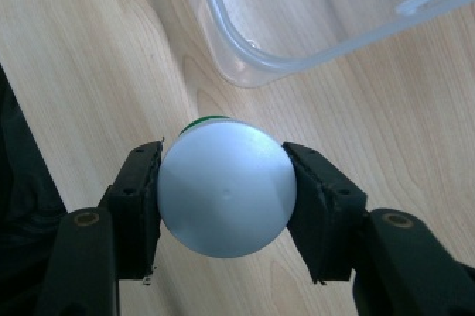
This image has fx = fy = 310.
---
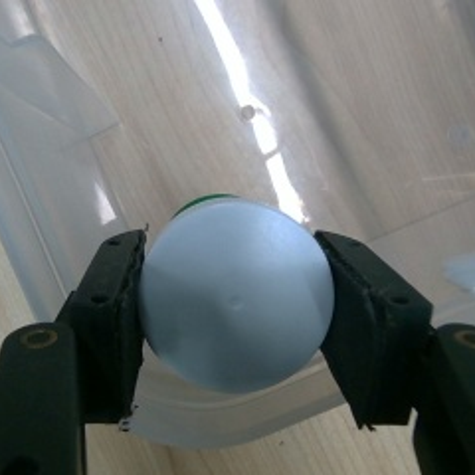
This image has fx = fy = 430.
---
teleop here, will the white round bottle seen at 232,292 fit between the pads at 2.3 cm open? nope
